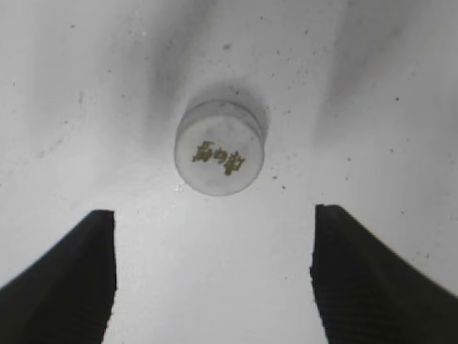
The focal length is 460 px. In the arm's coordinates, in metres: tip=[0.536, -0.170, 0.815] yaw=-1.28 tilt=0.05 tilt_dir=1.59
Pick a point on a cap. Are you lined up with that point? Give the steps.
Cap: pixel (220, 153)
Going straight down, the gripper lands at: (219, 179)
Error right in the picture ≈ 0.000 m
Error up in the picture ≈ 0.009 m
Picture right, in the arm's axes = (cos(yaw), sin(yaw)) = (cos(-1.28), sin(-1.28)) = (0.287, -0.958)
Picture up, in the arm's axes = (-sin(yaw), cos(yaw)) = (0.958, 0.287)
Move = error right × picture right + error up × picture up = 0.000 × (0.287, -0.958) + 0.009 × (0.958, 0.287) = (0.009, 0.003) m
Goal = tip + move = (0.536, -0.170) + (0.009, 0.003) = (0.545, -0.167) m
Distance to move = √(0.009² + 0.003²) = 0.009 m
Lined up (within 0.02 m)? 0.009 < 0.02, so yes
